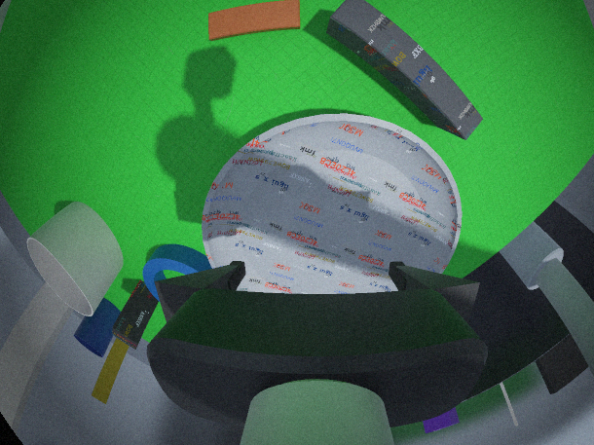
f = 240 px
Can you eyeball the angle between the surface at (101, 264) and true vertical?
Approximately 2°.

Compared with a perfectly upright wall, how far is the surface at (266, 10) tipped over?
Approximately 90°.

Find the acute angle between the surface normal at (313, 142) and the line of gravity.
Approximately 28°.

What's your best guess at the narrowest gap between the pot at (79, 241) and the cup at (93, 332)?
Approximately 0.10 m.

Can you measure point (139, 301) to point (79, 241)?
Approximately 0.11 m.

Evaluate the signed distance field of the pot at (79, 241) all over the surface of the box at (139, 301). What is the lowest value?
Approximately 0.03 m.

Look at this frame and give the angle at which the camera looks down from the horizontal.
Approximately 57°.

